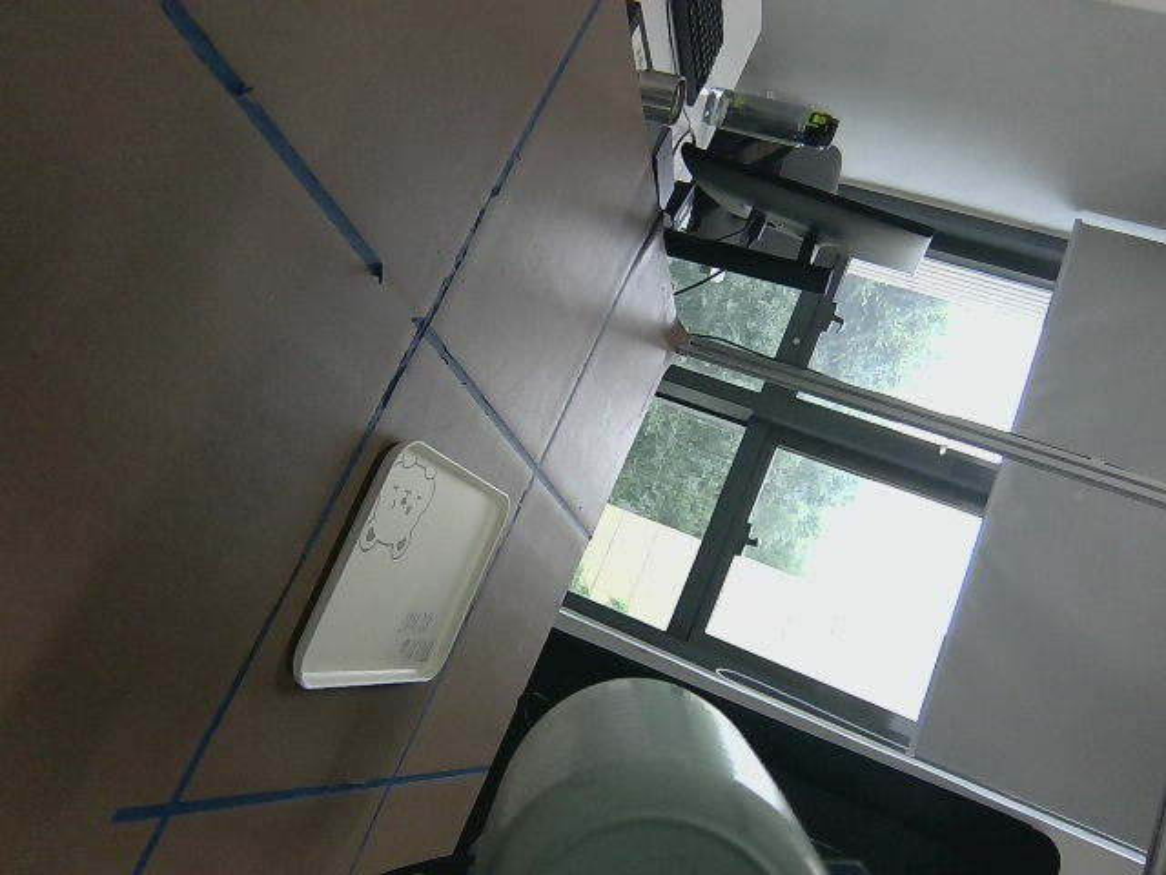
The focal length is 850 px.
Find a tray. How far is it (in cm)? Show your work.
Pixel: (403, 582)
Edges: (357, 684), (456, 463)
Apparent size = √((456 − 357)² + (684 − 463)²) = 242 px
Actual size ≈ 22.4 cm
Depth = focal length × actual size ÷ apparent size = 850 × 22.4 ÷ 242 = 78.7 cm
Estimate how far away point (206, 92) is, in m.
0.416
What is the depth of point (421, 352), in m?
0.695
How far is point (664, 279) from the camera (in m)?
1.313
